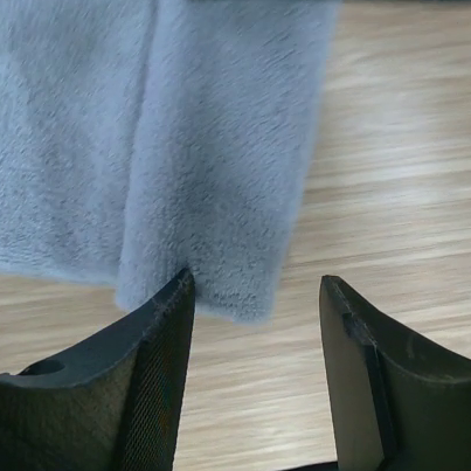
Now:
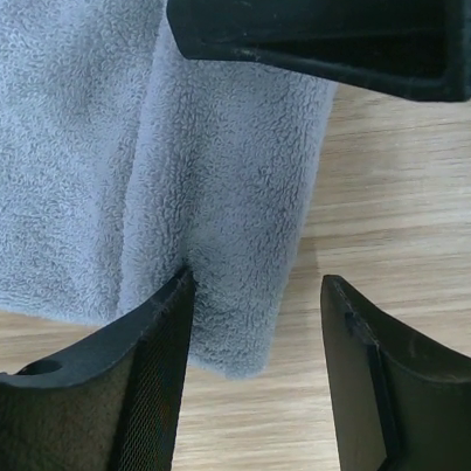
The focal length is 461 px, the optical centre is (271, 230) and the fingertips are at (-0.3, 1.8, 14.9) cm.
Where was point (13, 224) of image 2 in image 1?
[11, 178]
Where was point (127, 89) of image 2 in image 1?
[132, 35]
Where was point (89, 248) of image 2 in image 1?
[91, 199]
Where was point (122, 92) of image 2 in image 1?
[126, 38]
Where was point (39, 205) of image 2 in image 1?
[37, 157]
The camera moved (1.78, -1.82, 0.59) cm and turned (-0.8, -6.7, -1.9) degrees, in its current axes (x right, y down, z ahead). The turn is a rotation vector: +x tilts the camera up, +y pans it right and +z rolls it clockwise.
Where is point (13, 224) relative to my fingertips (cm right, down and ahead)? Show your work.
In image 1: (11, 178)
Lens distortion: small
Without the rotation = (11, 178) rotated by (0.8, 6.7, 1.9) degrees = (79, 167)
Shift in x = 79 - 13 = 66 px
Pixels from centre = 79 - 271 = -192 px
Depth = (focal length * move right - pixels from centre * move ahead) / shift = (461 * 1.78 - (-192) * 0.59) / 66 = (820.58 - (-113.28)) / 66 = 933.86 / 66 = 14.1 cm
Right of the camera = (x - centre x) * depth / focal length = (13 - 271) * 14.1 / 461 = -7.9 cm
Down from the camera = (y - centre y) * depth / focal length = (224 - 230) * 14.1 / 461 = -0.2 cm
Offset = (right, down, depth) - fingertips = (-7.9, -0.2, 14.1) - (-0.3, 1.8, 14.9) = (-7.6, -2.0, -0.8) cm
Is that point where the fingertips would close? no
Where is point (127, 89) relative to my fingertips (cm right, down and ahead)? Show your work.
In image 1: (132, 35)
Lens distortion: small
Without the rotation = (132, 35) rotated by (0.8, 6.7, 1.9) degrees = (195, 29)
Shift in x = 195 - 127 = 68 px
Pixels from centre = 195 - 271 = -76 px
Depth = (focal length * move right - pixels from centre * move ahead) / shift = (461 * 1.78 - (-76) * 0.59) / 68 = (820.58 - (-44.84)) / 68 = 865.42 / 68 = 12.7 cm
Right of the camera = (x - centre x) * depth / focal length = (127 - 271) * 12.7 / 461 = -4.0 cm
Down from the camera = (y - centre y) * depth / focal length = (89 - 230) * 12.7 / 461 = -3.9 cm
Offset = (right, down, depth) - fingertips = (-4.0, -3.9, 12.7) - (-0.3, 1.8, 14.9) = (-3.7, -5.7, -2.2) cm
Is that point where the fingertips would close? no
